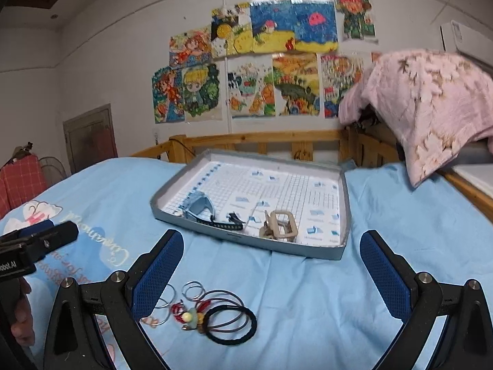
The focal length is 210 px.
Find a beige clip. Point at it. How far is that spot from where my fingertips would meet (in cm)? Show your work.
Where the fingertips would meet: pixel (271, 228), depth ≈ 12.9 cm
Beige clip: pixel (271, 230), depth ≈ 30.6 cm
Ahead = object depth - fingertip depth = 30.6 - 12.9 = 17.7 cm
Right of the fingertips ≈ 0.1 cm
Down from the fingertips ≈ 5.1 cm
Straight-line distance = √(ahead² + right² + down²) = √(17.7² + 0.1² + 5.1²) = 18.4 cm
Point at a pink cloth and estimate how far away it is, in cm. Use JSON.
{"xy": [436, 101], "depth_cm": 35.4}
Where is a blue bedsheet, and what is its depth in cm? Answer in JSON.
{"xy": [326, 325], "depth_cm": 16.6}
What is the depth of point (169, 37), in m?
1.070
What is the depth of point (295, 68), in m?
1.083
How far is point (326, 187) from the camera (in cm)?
45.2
